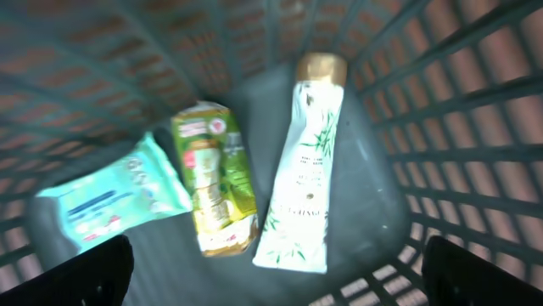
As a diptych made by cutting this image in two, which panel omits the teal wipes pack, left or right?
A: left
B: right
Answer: B
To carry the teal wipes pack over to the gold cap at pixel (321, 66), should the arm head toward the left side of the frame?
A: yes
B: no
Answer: B
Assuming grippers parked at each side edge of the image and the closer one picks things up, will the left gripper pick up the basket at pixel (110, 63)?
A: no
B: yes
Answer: B
